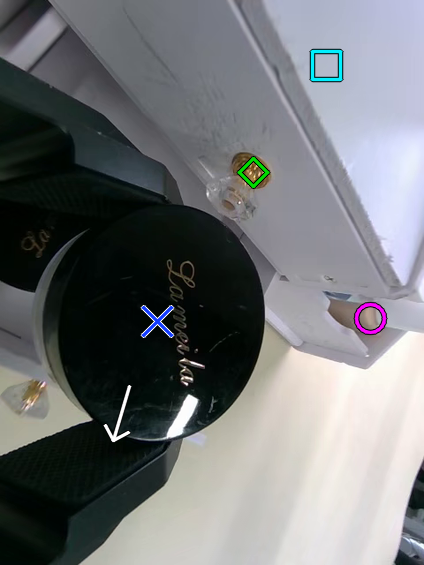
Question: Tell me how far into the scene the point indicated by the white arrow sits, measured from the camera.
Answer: 7.7 cm.

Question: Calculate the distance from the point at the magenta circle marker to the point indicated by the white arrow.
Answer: 19.2 cm.

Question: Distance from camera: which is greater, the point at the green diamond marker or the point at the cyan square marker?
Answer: The point at the green diamond marker.

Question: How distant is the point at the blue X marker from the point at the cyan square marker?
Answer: 7.4 cm.

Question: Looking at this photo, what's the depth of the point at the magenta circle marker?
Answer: 22.3 cm.

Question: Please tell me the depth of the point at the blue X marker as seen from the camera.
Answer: 7.1 cm.

